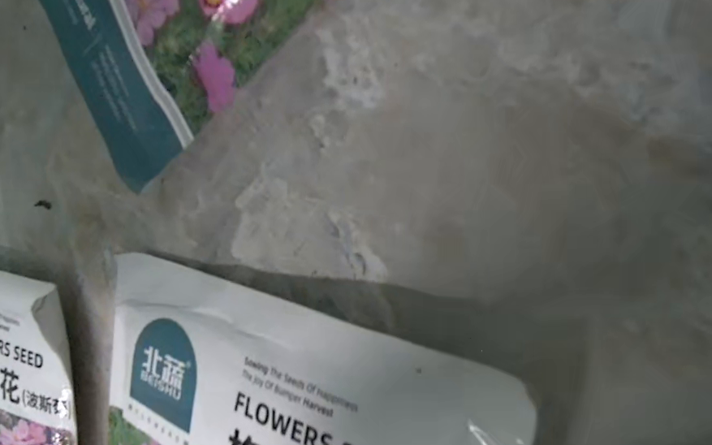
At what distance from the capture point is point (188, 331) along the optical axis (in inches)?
5.10

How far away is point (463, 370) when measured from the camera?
0.340 ft

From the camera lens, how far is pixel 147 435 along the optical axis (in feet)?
0.443

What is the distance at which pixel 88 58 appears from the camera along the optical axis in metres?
0.143

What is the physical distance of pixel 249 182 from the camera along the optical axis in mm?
126

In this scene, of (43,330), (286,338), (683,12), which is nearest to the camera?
(683,12)

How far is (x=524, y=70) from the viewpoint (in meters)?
0.099

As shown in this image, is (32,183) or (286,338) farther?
(32,183)

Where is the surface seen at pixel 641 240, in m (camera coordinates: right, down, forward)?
(0.045, 0.003, 0.091)

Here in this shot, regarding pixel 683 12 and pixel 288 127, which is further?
pixel 288 127

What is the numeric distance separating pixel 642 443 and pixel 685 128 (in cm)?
4.7

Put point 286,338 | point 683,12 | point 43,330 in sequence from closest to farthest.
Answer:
point 683,12
point 286,338
point 43,330

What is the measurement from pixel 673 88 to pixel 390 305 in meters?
0.058

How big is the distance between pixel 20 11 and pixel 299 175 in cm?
10.9

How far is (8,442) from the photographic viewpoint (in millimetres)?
167

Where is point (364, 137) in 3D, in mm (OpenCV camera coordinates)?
(1, -15, 113)

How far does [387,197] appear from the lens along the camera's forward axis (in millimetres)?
111

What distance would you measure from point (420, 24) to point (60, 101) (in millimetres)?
109

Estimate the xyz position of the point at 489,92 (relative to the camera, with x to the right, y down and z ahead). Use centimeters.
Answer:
(2.3, -2.0, 10.2)

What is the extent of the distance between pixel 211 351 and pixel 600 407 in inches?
3.24

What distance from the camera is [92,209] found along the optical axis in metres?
0.153

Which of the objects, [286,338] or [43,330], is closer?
[286,338]
